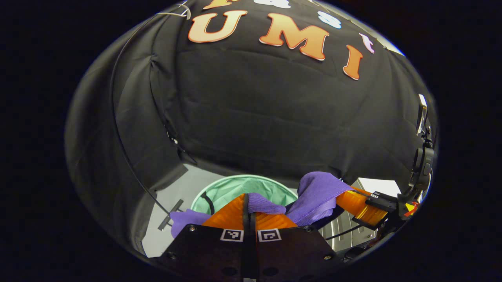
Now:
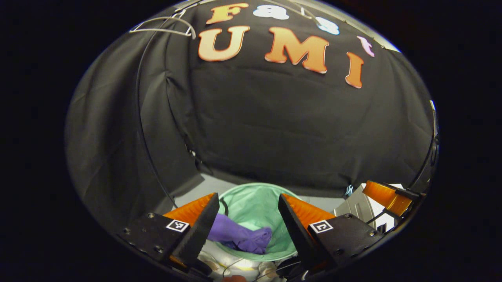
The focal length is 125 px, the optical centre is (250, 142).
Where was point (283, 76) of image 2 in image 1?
[278, 60]
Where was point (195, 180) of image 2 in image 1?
[178, 171]
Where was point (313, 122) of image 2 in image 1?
[307, 110]
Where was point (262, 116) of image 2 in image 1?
[251, 101]
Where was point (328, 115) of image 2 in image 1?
[323, 103]
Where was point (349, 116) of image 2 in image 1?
[344, 106]
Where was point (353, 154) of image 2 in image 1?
[346, 145]
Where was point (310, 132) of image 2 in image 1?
[303, 120]
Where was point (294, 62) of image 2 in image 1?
[290, 47]
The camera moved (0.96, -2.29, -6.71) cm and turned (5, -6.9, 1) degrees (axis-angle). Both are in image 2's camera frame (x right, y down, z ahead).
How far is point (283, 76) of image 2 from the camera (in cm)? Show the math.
Same point in image 1: (278, 60)
Lens distortion: too large to triangulate
Depth ≈ 56.6 cm
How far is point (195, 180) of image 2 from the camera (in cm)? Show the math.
Same point in image 1: (178, 171)
Lens distortion: too large to triangulate
Depth ≈ 85.1 cm
